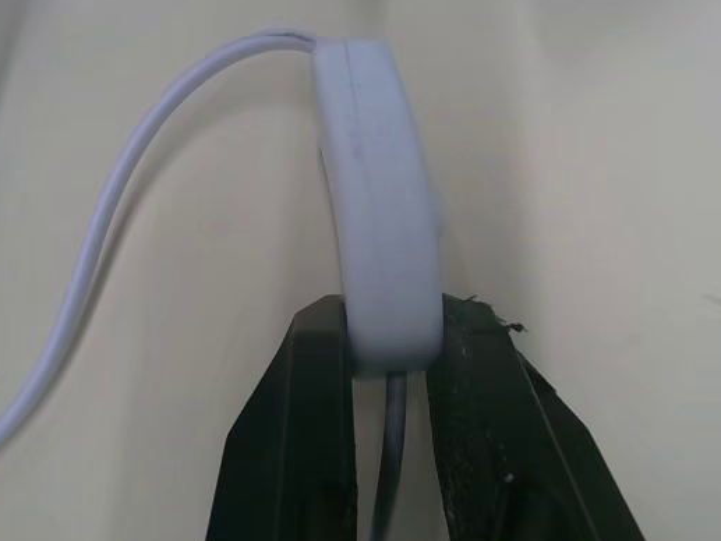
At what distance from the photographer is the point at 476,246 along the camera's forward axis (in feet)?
0.359

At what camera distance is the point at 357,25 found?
12.9 cm

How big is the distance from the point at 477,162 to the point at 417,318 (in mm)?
51

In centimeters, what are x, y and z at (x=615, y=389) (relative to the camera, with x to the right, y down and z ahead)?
(4.4, 2.1, 9.7)

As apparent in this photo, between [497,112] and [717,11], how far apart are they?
50 millimetres

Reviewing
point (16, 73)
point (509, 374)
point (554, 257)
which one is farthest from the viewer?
point (16, 73)

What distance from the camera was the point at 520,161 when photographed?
4.44 inches

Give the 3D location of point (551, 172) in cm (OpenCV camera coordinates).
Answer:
(3.8, -2.0, 11.1)

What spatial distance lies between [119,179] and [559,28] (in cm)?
10.5

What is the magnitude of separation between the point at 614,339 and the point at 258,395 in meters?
0.065

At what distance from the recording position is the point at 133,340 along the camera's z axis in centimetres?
11.7

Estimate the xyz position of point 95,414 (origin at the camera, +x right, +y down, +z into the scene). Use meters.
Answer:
(-0.056, 0.031, 0.114)

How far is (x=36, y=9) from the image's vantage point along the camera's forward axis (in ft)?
0.514

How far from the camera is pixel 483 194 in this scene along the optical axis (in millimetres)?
112

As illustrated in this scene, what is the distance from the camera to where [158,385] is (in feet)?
0.370

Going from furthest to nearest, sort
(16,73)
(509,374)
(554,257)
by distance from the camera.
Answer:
(16,73), (554,257), (509,374)

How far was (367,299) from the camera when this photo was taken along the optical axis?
76mm

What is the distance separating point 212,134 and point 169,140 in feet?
0.037

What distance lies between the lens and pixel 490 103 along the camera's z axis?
11.8cm

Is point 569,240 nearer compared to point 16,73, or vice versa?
point 569,240

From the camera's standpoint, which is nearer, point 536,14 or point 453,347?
point 453,347
